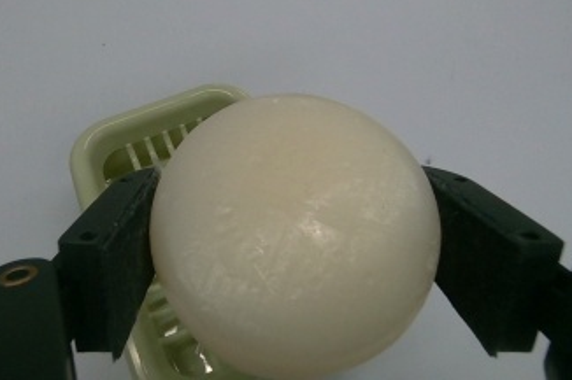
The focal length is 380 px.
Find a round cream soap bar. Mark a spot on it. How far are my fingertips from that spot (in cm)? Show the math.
Where the fingertips would meet: pixel (280, 195), depth ≈ 11.4 cm
Round cream soap bar: pixel (295, 235), depth ≈ 7.2 cm
Forward = object depth - fingertip depth = 7.2 - 11.4 = -4.2 cm
Right of the fingertips ≈ -0.1 cm
Down from the fingertips ≈ 0.5 cm
Straight-line distance = sqrt(forward^2 + right^2 + down^2) = sqrt((-4.2)^2 + (-0.1)^2 + 0.5^2) = 4.2 cm
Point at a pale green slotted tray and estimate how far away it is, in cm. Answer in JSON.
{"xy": [130, 142], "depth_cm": 17.7}
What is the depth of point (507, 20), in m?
0.258
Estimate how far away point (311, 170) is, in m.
0.077
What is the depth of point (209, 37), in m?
0.243
